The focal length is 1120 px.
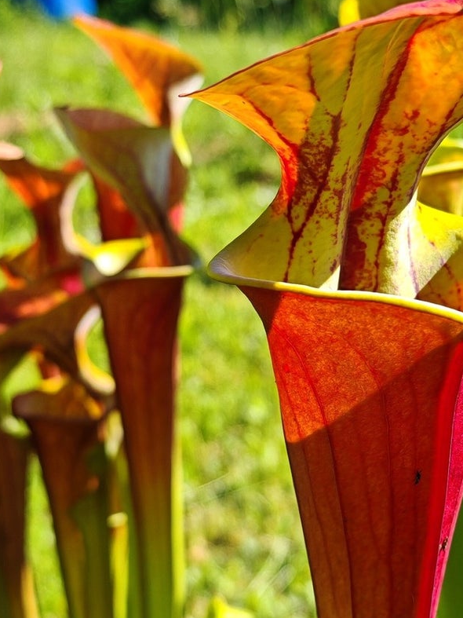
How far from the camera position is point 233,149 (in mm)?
3976

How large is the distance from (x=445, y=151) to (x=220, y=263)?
21cm

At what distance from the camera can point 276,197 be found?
362 mm

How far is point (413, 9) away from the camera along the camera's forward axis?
297mm

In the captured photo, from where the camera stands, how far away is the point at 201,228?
3241mm

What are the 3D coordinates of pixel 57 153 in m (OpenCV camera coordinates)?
(-0.60, -0.54, 3.90)

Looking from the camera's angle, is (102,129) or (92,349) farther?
(92,349)

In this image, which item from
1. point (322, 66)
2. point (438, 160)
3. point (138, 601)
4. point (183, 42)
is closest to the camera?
point (322, 66)

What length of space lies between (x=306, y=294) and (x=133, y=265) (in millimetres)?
305

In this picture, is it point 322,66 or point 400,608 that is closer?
point 322,66

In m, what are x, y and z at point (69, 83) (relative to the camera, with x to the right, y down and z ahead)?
(-0.71, -0.99, 4.94)

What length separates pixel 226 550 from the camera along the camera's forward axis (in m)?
1.84

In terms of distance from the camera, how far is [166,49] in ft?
2.02

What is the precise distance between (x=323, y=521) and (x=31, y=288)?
0.32m

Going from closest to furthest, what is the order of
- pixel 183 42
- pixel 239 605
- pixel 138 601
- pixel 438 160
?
pixel 438 160 < pixel 138 601 < pixel 239 605 < pixel 183 42

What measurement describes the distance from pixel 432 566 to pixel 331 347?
89 millimetres

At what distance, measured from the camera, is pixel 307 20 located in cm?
646

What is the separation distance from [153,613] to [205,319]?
2.08 m

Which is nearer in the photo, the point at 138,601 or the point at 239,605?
the point at 138,601

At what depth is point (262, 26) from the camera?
6.71m

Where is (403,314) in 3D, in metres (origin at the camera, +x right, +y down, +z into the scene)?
(0.05, 0.00, 0.34)

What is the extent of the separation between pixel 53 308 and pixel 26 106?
166 inches

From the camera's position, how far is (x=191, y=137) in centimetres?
405
